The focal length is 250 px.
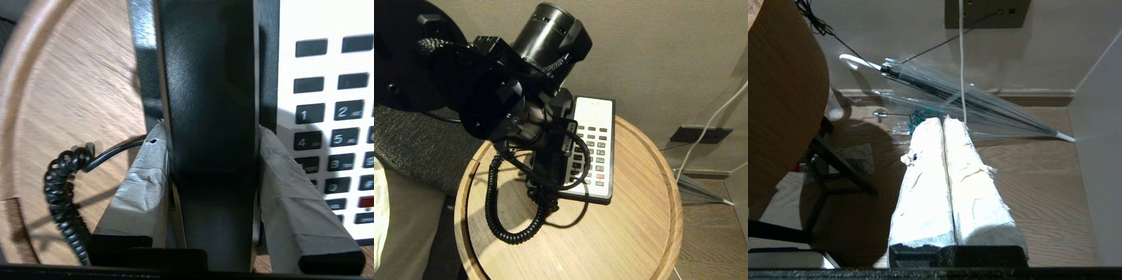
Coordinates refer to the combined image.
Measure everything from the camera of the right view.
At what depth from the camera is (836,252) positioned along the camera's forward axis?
0.678 metres

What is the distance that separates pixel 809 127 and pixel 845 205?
0.472 meters

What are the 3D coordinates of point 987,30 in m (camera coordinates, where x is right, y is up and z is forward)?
(0.120, 0.252, 0.583)

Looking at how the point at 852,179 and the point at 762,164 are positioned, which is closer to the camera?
the point at 762,164

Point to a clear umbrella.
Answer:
(965, 101)

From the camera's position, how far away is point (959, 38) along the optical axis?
23.72 inches

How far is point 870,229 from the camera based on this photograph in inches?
27.47

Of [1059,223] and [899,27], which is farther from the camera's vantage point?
[1059,223]

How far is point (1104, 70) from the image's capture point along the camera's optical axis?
633mm

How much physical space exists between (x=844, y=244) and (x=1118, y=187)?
0.698m

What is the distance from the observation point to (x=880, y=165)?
776 millimetres

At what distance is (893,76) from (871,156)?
0.267 meters

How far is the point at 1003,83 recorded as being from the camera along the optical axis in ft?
2.521

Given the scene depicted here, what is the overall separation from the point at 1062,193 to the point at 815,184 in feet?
2.393

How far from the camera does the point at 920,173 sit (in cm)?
8.5

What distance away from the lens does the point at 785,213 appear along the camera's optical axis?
725mm

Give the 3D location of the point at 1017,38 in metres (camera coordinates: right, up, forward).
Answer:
(0.193, 0.240, 0.603)

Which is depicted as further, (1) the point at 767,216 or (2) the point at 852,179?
(1) the point at 767,216
